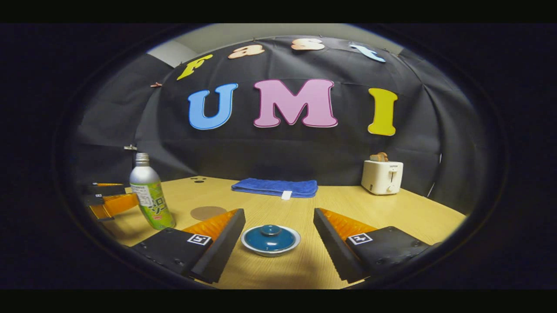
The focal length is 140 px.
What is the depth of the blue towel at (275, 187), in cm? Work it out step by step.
Actual size ≈ 35.8 cm
Edges: (232, 186), (317, 189)
Size in pixels = √((317 − 232)² + (189 − 186)²) = 85 px
Distance from the camera = focal length × actual size / size in pixels = 140 × 35.8 / 85 = 59.0 cm
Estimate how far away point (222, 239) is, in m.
0.08
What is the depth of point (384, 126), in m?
0.47
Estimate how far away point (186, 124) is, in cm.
65.2
